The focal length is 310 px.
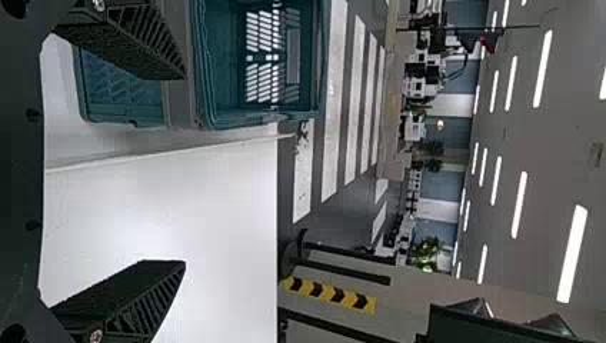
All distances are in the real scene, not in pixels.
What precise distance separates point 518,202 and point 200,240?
21.665 feet

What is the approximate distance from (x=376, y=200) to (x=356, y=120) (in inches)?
122.59

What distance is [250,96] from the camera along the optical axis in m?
0.565

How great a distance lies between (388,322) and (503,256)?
5112mm

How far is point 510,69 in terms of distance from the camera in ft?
25.166

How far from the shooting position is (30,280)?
0.409 ft

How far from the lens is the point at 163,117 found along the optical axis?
0.275 m

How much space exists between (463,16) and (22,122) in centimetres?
1543.7

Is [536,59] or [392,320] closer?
[392,320]

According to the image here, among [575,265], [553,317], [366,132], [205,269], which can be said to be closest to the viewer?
[205,269]

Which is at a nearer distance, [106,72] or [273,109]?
[106,72]

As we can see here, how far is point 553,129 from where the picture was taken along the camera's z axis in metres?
4.505

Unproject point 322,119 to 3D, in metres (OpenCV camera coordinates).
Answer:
(0.197, -0.523, 3.197)

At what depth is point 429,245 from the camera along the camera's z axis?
10.825 metres

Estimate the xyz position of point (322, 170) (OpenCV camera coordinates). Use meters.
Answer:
(0.208, 0.008, 3.374)

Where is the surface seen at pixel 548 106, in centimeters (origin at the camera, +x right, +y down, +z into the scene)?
(386.0, -100.4, 483.6)

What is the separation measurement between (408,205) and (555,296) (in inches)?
419.33

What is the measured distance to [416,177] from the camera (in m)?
14.248

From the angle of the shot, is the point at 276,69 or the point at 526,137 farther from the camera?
the point at 526,137

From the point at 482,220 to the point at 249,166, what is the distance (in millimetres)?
9961

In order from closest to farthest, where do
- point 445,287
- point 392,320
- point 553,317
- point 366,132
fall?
point 553,317 < point 392,320 < point 445,287 < point 366,132

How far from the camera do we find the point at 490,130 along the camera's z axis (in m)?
9.320

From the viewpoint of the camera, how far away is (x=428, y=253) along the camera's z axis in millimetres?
10654
